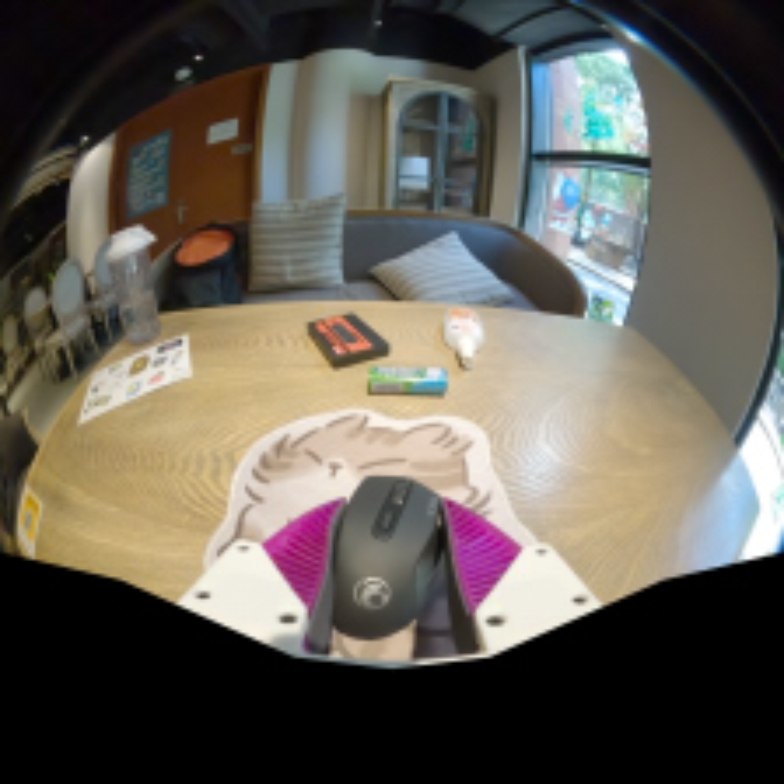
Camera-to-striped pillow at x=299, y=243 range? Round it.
~117 cm.
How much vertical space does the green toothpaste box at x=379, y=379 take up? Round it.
~2 cm.
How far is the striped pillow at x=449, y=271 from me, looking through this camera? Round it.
~117 cm.
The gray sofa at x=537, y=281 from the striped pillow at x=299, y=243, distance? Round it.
~104 cm.
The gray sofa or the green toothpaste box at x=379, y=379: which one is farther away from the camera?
The gray sofa.
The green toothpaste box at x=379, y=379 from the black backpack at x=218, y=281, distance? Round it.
~107 cm.
